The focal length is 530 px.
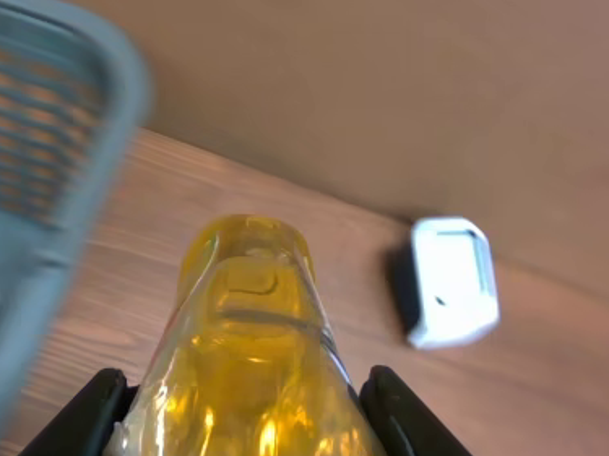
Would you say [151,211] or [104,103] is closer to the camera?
[104,103]

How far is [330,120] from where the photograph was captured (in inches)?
23.33

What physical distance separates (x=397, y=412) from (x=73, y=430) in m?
0.045

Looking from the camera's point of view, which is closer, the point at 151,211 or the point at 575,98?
the point at 575,98

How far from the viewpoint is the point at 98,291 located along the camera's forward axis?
0.518m

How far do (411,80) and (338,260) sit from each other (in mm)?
226

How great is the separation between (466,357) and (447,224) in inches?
6.36

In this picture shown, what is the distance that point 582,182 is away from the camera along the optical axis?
608mm

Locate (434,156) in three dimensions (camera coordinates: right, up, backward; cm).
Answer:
(14.2, 8.0, -61.1)

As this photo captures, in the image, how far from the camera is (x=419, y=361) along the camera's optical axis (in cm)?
61.9

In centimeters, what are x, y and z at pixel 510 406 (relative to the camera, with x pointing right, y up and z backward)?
(22.8, -20.0, -63.3)

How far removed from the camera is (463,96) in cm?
53.8

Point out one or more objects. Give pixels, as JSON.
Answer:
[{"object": "glossy clear plastic bottle", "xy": [252, 382]}]

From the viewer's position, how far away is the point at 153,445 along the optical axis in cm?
7.3

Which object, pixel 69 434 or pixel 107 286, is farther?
pixel 107 286

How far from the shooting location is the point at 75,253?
242 millimetres

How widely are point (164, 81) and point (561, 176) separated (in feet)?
1.460

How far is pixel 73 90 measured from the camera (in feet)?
1.091
